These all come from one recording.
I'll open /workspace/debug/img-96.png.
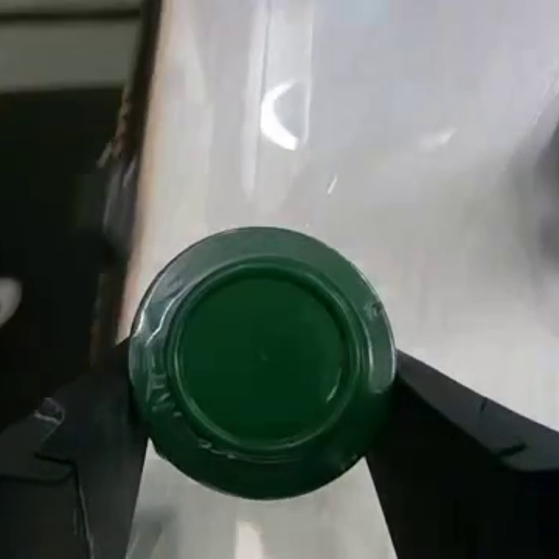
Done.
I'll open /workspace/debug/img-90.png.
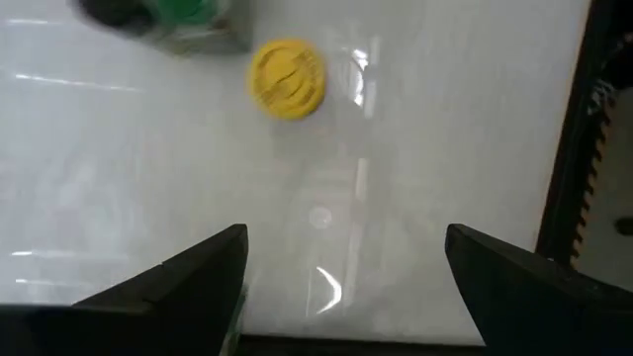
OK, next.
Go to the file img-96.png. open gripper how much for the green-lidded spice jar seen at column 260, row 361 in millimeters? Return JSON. {"estimate_mm": 45}
